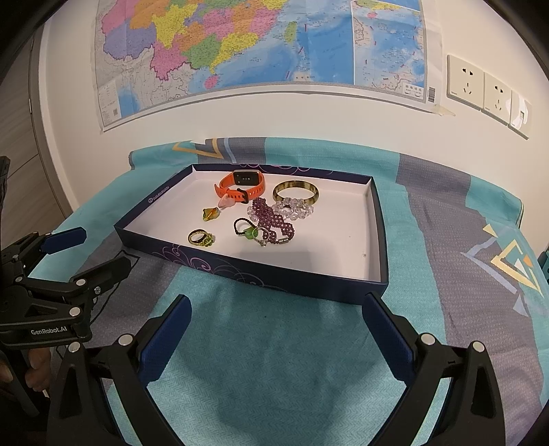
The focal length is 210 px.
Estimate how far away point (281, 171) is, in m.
0.30
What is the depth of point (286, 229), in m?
0.22
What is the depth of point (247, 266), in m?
0.16
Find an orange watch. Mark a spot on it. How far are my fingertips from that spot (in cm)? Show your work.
Where the fingertips would meet: pixel (277, 295), depth ~ 12.9 cm
Orange watch: pixel (254, 178), depth ~ 30.4 cm
Forward = object depth - fingertip depth = 30.4 - 12.9 = 17.5 cm
Right of the fingertips ~ -3.3 cm
Down from the fingertips ~ -12.4 cm
Total distance = sqrt(forward**2 + right**2 + down**2) = sqrt(17.5**2 + (-3.3)**2 + (-12.4)**2) = 21.7 cm
